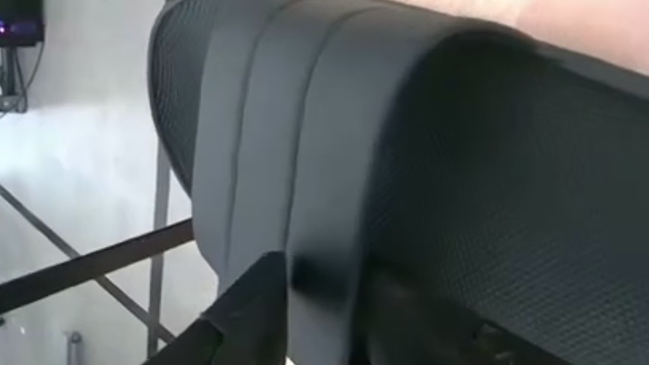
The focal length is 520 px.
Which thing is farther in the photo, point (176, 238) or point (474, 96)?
point (176, 238)

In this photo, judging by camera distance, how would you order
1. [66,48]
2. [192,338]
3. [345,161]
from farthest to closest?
[66,48] → [345,161] → [192,338]

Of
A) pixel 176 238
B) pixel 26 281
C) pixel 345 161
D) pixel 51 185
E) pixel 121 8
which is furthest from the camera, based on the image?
pixel 51 185

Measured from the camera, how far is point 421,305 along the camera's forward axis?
81 millimetres

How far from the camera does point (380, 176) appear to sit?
10.0cm

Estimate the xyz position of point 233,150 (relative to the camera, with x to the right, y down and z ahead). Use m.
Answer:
(-0.024, -0.008, 0.133)

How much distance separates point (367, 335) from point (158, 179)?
173.5 centimetres

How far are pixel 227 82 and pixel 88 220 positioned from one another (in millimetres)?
2221

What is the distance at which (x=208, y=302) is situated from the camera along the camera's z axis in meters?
1.703

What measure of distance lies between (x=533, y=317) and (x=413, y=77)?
0.070 meters

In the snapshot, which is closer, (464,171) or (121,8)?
(464,171)

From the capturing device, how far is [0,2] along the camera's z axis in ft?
5.995

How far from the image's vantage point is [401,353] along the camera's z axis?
3.25 inches

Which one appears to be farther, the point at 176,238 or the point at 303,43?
the point at 176,238

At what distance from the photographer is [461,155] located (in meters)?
0.128

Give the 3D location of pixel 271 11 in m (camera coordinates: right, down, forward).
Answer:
(-0.013, -0.041, 0.123)

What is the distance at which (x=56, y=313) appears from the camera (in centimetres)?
246.7

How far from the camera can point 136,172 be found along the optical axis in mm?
1818

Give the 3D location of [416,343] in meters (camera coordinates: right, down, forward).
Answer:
(0.013, 0.023, 0.076)

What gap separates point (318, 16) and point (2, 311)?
12.9 centimetres

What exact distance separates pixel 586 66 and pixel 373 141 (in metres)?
0.053

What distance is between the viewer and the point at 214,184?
0.470 ft
